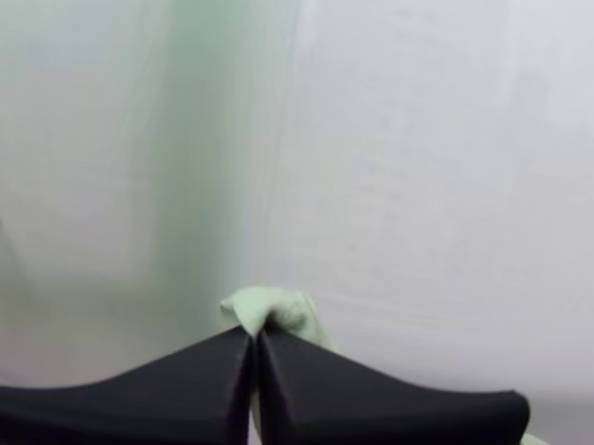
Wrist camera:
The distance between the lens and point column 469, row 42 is thirty-two centimetres.
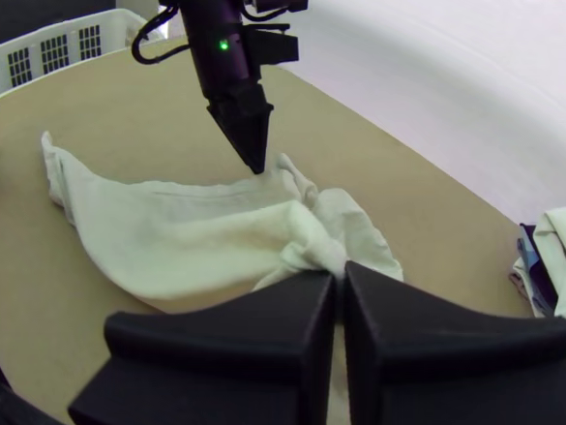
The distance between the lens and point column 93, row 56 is ninety-four centimetres.
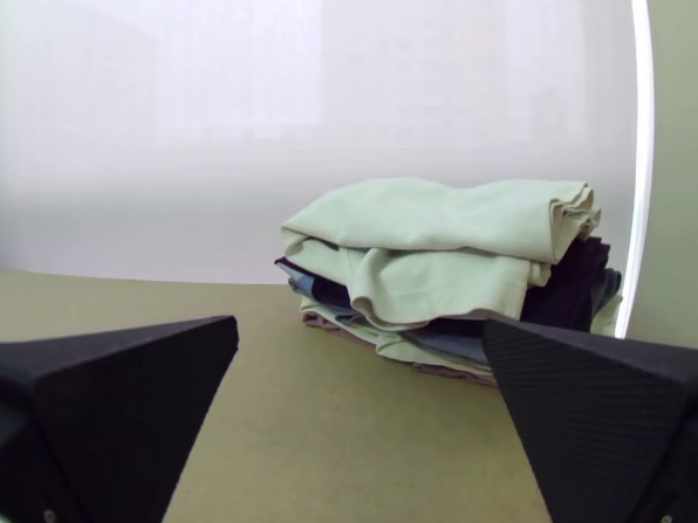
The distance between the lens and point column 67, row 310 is forty-six centimetres.
